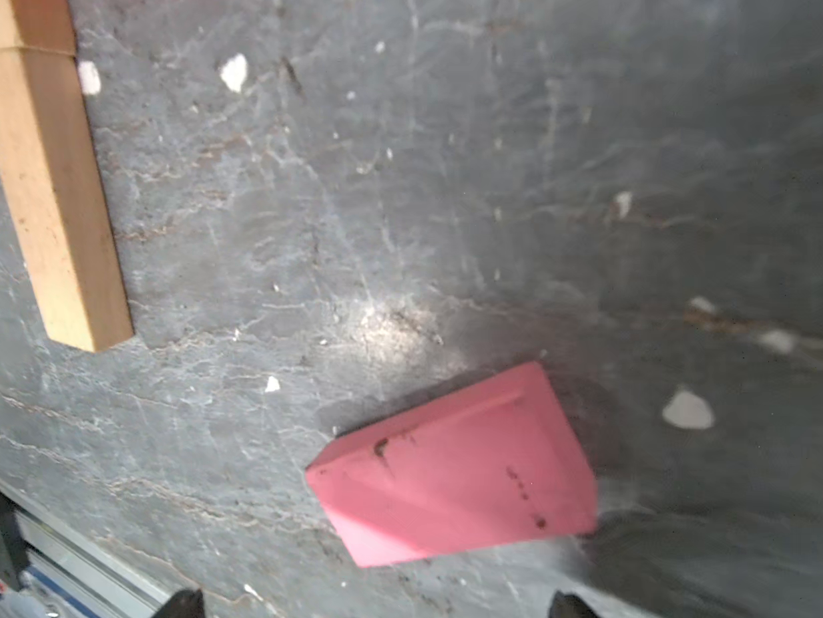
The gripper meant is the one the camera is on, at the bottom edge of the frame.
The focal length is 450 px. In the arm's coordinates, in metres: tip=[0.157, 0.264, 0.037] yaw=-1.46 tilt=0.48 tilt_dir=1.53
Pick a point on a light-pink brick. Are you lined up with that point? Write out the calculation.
Light-pink brick: pixel (451, 469)
Going straight down, the gripper lands at: (411, 567)
Gap right in the image ~ 0.007 m
Gap up in the image ~ 0.029 m
Image right, in the arm's axes = (cos(yaw), sin(yaw)) = (cos(-1.46), sin(-1.46)) = (0.111, -0.994)
Image up, in the arm's axes = (-sin(yaw), cos(yaw)) = (0.994, 0.111)
Move = gap right * image right + gap up * image up = 0.007 * (0.111, -0.994) + 0.029 * (0.994, 0.111) = (0.030, -0.004) m
Goal = tip + move = (0.157, 0.264) + (0.030, -0.004) = (0.187, 0.260) m
Length of the move = sqrt(0.030**2 + (-0.004)**2) = 0.030 m
Lined up (within 0.02 m)? 0.030 >= 0.02, so no
